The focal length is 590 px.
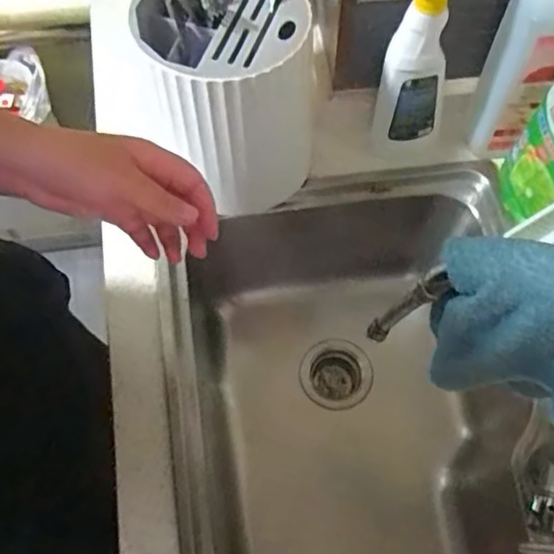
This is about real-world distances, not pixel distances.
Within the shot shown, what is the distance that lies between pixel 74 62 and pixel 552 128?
66.1 cm

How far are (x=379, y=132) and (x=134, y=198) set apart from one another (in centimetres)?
42.3

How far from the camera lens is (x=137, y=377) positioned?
2.141 feet

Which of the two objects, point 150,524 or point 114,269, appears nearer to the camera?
point 150,524

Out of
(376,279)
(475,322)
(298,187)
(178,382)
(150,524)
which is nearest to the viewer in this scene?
(475,322)

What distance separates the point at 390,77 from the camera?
65.9 cm

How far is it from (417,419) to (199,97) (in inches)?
24.28

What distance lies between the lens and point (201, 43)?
0.63 metres

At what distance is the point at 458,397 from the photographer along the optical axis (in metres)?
0.91

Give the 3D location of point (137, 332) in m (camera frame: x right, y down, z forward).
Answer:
(-0.156, 0.065, 0.673)

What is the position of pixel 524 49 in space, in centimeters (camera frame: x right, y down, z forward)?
(25.4, -22.9, 62.8)

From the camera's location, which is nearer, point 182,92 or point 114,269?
point 182,92

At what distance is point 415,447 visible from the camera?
93.2cm

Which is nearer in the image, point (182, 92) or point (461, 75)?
point (182, 92)

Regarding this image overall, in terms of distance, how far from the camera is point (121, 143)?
41.9cm

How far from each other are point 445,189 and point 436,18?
0.721 feet

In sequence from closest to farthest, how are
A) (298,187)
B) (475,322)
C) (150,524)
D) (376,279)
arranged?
(475,322)
(150,524)
(298,187)
(376,279)

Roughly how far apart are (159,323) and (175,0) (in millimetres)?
328

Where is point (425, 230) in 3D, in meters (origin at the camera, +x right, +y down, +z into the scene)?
(0.206, -0.061, 0.821)

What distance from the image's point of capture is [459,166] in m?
0.77

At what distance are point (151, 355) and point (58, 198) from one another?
0.942ft

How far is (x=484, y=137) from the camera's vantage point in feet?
2.41

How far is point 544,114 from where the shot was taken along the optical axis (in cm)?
64.2
